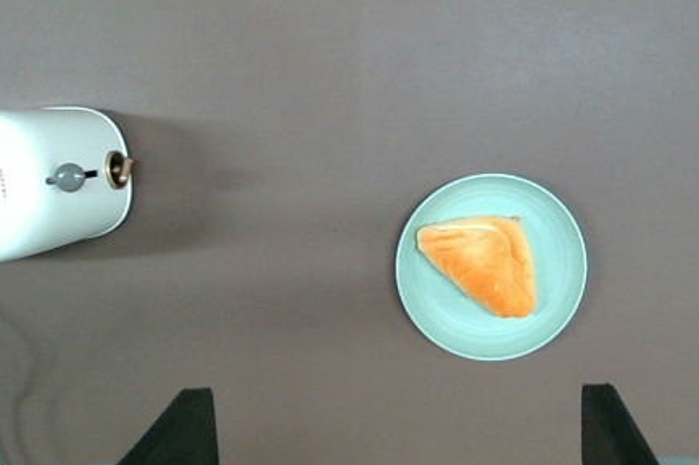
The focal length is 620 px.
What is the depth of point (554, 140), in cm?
65.8
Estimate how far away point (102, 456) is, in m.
0.681
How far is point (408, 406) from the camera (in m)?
0.678
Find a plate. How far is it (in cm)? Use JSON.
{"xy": [453, 320], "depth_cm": 66.0}
